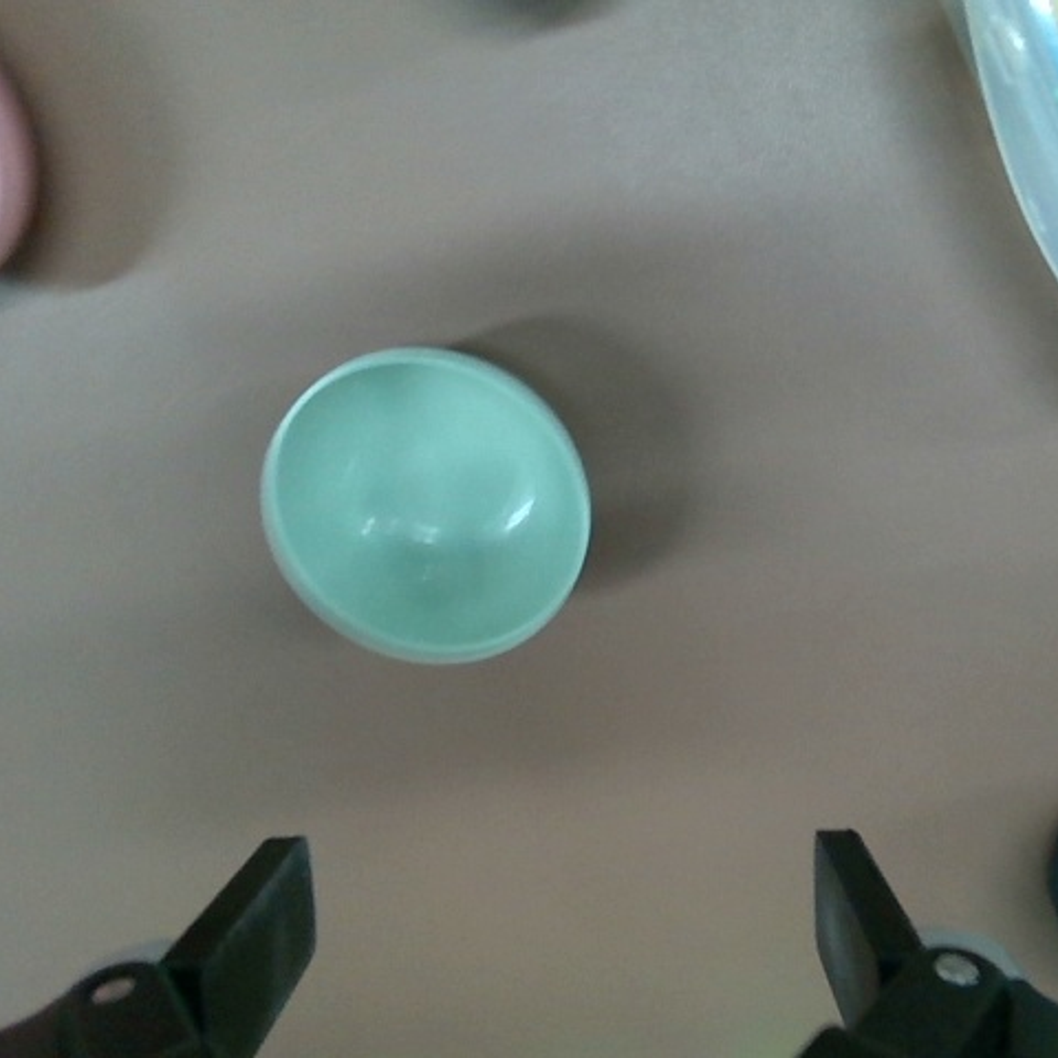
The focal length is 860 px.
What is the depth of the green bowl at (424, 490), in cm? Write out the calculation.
Physical size ≈ 13.9 cm
Edges: (263, 505), (589, 505)
Size in the image = 589 − 263 = 326 px
Distance = focal length × physical size ÷ size in the image = 860 × 13.9 ÷ 326 = 36.7 cm
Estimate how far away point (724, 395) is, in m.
0.382
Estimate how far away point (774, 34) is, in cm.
32.6
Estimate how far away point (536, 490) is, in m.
0.388
